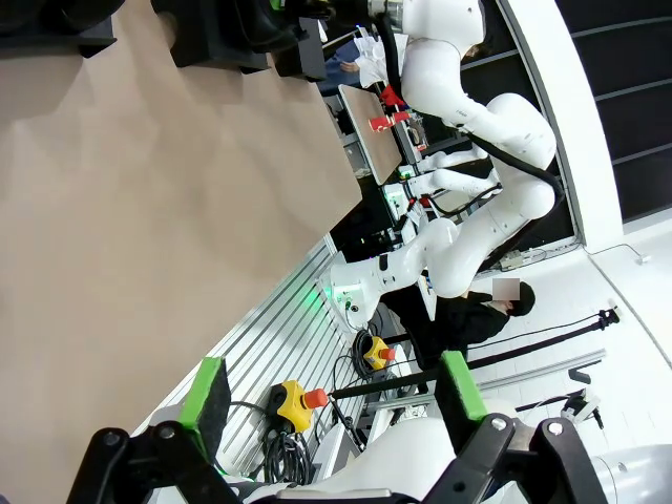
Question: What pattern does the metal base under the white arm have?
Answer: It has long, parallel grooves running along it.

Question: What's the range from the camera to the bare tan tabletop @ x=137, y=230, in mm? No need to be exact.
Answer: 379 millimetres

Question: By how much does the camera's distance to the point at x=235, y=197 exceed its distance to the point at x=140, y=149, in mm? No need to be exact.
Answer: 166 millimetres

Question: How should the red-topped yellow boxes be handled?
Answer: Avoid bumping the red buttons

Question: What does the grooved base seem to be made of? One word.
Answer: Metal

